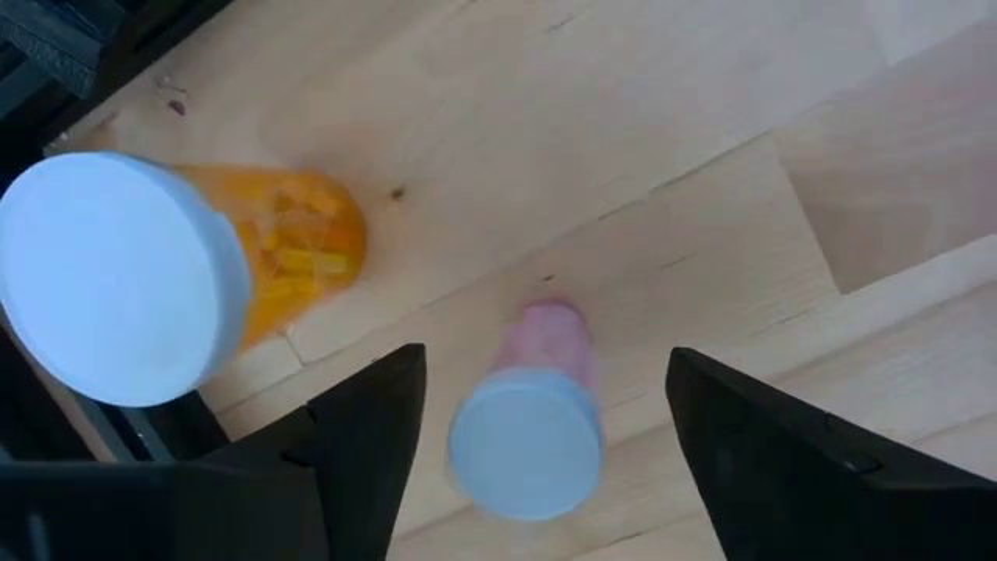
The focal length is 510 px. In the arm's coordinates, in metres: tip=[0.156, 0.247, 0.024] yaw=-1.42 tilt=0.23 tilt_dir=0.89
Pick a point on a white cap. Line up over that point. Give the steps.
White cap: at (172, 273)
Spot straight below the gripper: (549, 373)
Error right in the picture ≈ -0.061 m
Error up in the picture ≈ 0.025 m
Picture right, in the arm's axes = (cos(yaw), sin(yaw)) = (cos(-1.42), sin(-1.42)) = (0.150, -0.989)
Picture up, in the arm's axes = (-sin(yaw), cos(yaw)) = (0.989, 0.150)
Move = error right * picture right + error up * picture up = -0.061 * (0.150, -0.989) + 0.025 * (0.989, 0.150) = (0.016, 0.064) m
Goal = tip + move = (0.156, 0.247) + (0.016, 0.064) = (0.172, 0.311) m
Length of the move = sqrt(0.016^2 + 0.064^2) = 0.066 m
Already lined up (within 0.02 m)? 0.066 >= 0.02, so no
